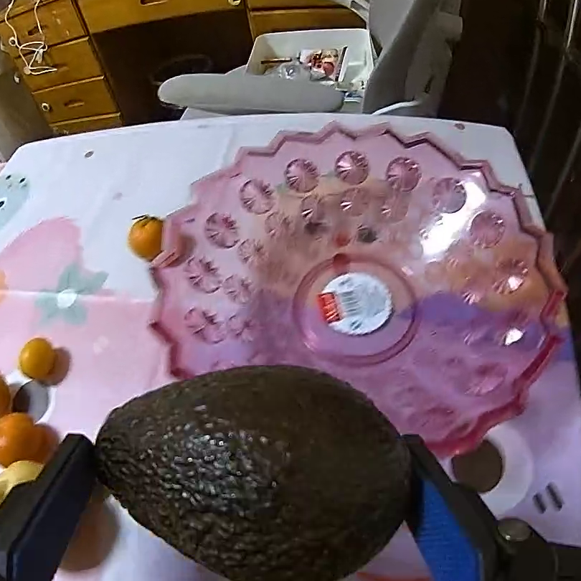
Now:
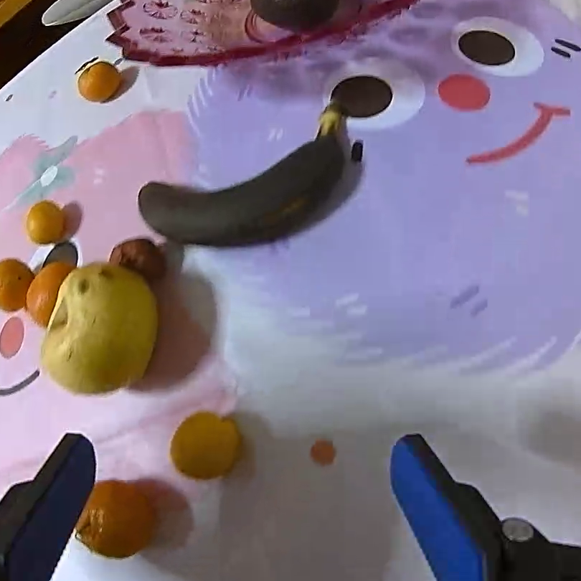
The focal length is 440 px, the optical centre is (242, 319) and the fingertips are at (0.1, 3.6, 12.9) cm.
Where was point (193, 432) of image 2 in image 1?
out of view
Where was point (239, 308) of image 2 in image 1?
[129, 560]
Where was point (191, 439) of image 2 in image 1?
out of view
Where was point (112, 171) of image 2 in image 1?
[110, 351]
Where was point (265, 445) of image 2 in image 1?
out of view
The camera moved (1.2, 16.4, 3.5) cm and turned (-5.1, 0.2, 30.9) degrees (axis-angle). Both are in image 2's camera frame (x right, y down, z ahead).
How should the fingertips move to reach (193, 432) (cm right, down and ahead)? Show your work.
In image 1: out of view, so can't triangulate
Estimated depth ≈ 20.6 cm
Right of the camera ≈ -2.4 cm
Down from the camera ≈ 5.4 cm
Offset = (right, down, depth) − fingertips = (-2.4, 5.4, 20.6) − (0.1, 3.6, 12.9) = (-2.5, 1.8, 7.7) cm
If I closed now, would that point be between the fingertips? no
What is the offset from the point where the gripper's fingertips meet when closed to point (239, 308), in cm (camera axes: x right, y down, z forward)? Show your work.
In image 1: (129, 560)
Lens distortion: too large to triangulate
Estimated depth ≈ 24.1 cm
Right of the camera = (x − centre x) × depth / focal length = (239 − 242) × 24.1 / 440 = -0.2 cm
Down from the camera = (y − centre y) × depth / focal length = (308 − 319) × 24.1 / 440 = -0.6 cm
Offset = (right, down, depth) − fingertips = (-0.2, -0.6, 24.1) − (0.1, 3.6, 12.9) = (-0.3, -4.2, 11.2) cm
If I closed now, would that point be between the fingertips? no
